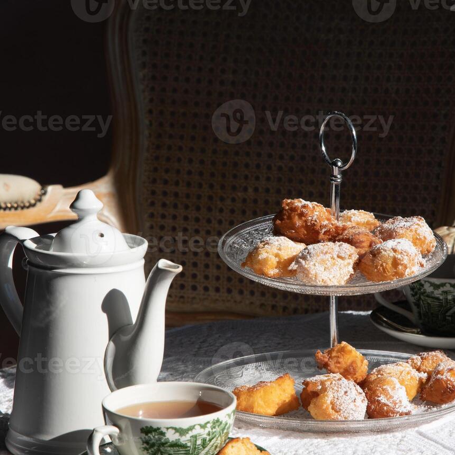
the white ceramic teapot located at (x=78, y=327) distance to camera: 82.7cm
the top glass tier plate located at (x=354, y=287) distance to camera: 90.2cm
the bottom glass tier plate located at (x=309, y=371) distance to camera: 100.4cm
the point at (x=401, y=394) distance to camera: 87.9cm
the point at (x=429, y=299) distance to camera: 105.8cm
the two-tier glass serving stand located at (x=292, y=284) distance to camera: 90.4cm
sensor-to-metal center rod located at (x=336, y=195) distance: 100.2cm
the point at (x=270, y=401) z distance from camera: 87.8cm
